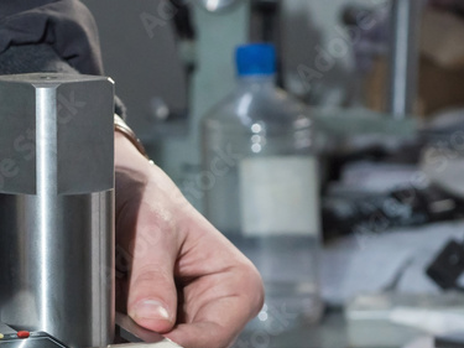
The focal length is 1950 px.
Prompt: Tell me the distance from the viewpoint to the plastic bottle. A rough figure will do. Write numbers in words.
Response: Seventy inches.

Prompt: i need the depth for the surface at (52, 133)
A rough figure will do. Write numbers in words.
Response: Thirty-four inches.

Prompt: Range to the surface at (74, 160)? A rough figure will do. Write numbers in words.
Response: Thirty-four inches.

Prompt: I want to know how far the surface at (74, 160) is from the plastic bottle seen at (267, 187). A rough figure will do. Write numbers in words.
Response: Thirty-seven inches.

Prompt: Depth reading at the surface at (214, 145)? A rough figure will do. Write numbers in words.
Response: Seventy-three inches.

Prompt: In this picture, how far from the camera is the surface at (24, 51)? A rough figure will do. Write numbers in words.
Response: Forty-three inches.

Prompt: How distant is the surface at (24, 51) from the surface at (214, 145)? A rough figure will do. Write numbers in words.
Response: Thirty-one inches.

